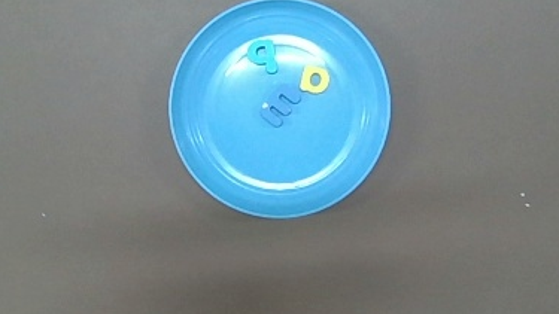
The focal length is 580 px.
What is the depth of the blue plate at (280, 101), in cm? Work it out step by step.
True size ≈ 19.6 cm
Edges: (202, 185), (358, 29)
Size in the image = sqrt((358 - 202)^2 + (185 - 29)^2) = 221 px
Depth = focal length * true size / size in the image = 580 * 19.6 / 221 = 51.4 cm
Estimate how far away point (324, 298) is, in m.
0.568
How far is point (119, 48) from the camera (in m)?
0.532
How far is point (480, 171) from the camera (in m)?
0.548
